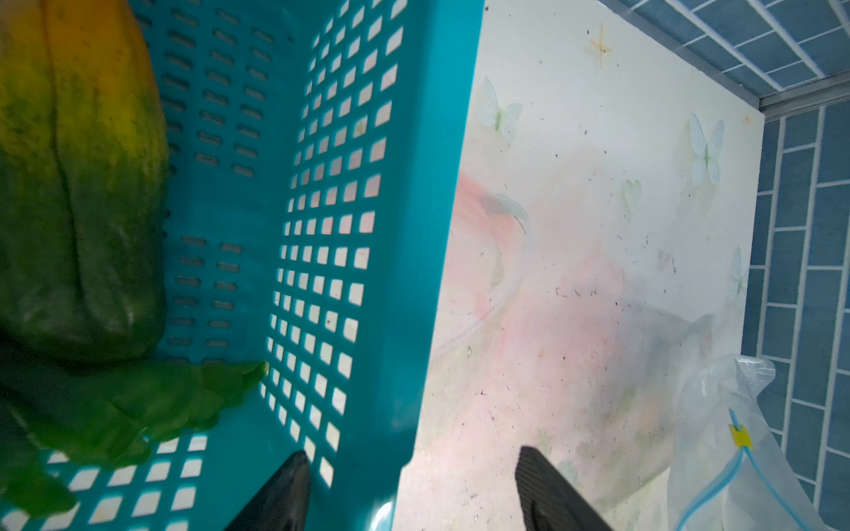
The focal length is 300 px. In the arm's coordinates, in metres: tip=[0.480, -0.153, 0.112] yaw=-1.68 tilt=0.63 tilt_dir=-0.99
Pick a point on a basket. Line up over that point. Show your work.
Basket: pixel (317, 96)
Spot straight below the gripper: (329, 369)
Error right in the image ~ -0.009 m
Error up in the image ~ 0.134 m
Image right, in the arm's axes = (cos(yaw), sin(yaw)) = (cos(-1.68), sin(-1.68)) = (-0.109, -0.994)
Image up, in the arm's axes = (-sin(yaw), cos(yaw)) = (0.994, -0.109)
Move = error right * image right + error up * image up = -0.009 * (-0.109, -0.994) + 0.134 * (0.994, -0.109) = (0.134, -0.006) m
New position = tip + move = (0.480, -0.153) + (0.134, -0.006) = (0.614, -0.159) m
Distance to move = sqrt(0.134**2 + (-0.006)**2) = 0.134 m
Lined up before moving (within 0.02 m)? 0.134 >= 0.02, so no
